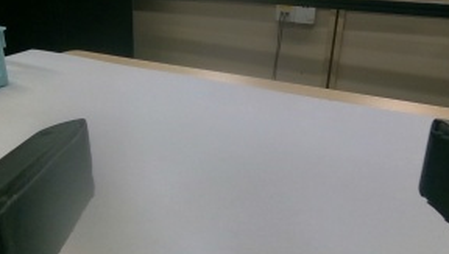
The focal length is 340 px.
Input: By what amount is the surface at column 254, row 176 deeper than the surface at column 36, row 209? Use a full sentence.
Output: Taking the surface at column 36, row 209 as the reference, the surface at column 254, row 176 is farther away by 23 cm.
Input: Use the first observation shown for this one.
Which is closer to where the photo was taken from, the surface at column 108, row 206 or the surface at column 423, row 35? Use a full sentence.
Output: When the surface at column 108, row 206 and the surface at column 423, row 35 are compared by distance to the camera, the closer is the surface at column 108, row 206.
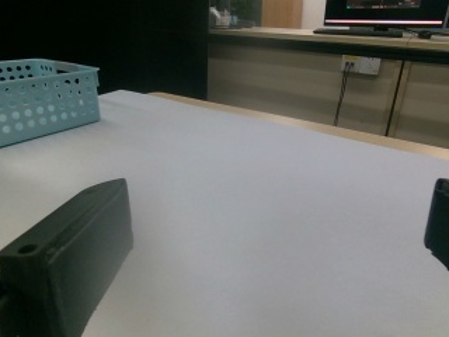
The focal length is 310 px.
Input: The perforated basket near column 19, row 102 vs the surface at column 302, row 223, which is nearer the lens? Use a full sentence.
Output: Of the perforated basket near column 19, row 102 and the surface at column 302, row 223, the lower depth value goes to the surface at column 302, row 223.
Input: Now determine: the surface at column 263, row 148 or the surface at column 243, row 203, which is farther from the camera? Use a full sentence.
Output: Checking the surface at column 263, row 148 against the surface at column 243, row 203, the farther from the camera turns out to be the surface at column 263, row 148.
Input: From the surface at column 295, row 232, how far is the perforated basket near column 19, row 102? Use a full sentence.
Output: A string stretched from the surface at column 295, row 232 to the perforated basket near column 19, row 102 would measure 40 cm.
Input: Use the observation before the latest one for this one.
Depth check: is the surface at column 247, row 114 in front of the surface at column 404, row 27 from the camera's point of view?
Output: yes
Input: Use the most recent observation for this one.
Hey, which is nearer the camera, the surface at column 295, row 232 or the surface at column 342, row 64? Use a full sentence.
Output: From the camera's viewpoint, the closer of the surface at column 295, row 232 and the surface at column 342, row 64 is the surface at column 295, row 232.
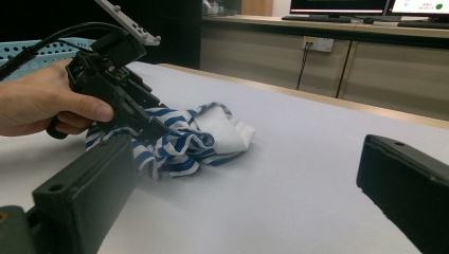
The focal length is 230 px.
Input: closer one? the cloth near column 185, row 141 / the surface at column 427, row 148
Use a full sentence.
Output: Comparing the cloth near column 185, row 141 with the surface at column 427, row 148, the nearer to the camera is the cloth near column 185, row 141.
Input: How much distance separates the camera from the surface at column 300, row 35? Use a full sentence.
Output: The surface at column 300, row 35 has a depth from the camera of 136 cm.
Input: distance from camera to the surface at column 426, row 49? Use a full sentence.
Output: The camera depth at the surface at column 426, row 49 is 110 cm.
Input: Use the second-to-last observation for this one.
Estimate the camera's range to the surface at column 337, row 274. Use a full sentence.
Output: The camera sees the surface at column 337, row 274 at a depth of 21 cm.
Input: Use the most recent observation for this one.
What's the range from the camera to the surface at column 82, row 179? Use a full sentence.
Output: The surface at column 82, row 179 has a depth from the camera of 6 cm.
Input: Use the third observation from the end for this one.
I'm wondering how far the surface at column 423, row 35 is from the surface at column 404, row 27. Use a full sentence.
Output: The surface at column 423, row 35 lies at a distance from the surface at column 404, row 27 of about 7 cm.
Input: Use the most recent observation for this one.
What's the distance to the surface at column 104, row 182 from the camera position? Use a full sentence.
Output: The camera sees the surface at column 104, row 182 at a depth of 7 cm.
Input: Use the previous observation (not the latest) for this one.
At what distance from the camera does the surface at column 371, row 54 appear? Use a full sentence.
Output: The surface at column 371, row 54 lies at roughly 127 cm from the camera.
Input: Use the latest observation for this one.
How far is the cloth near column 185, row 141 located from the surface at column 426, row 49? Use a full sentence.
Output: Taking depth into account, the cloth near column 185, row 141 and the surface at column 426, row 49 are 139 cm apart.
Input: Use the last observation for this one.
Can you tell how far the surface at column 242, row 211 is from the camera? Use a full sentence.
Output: The surface at column 242, row 211 sits 20 cm from the camera.
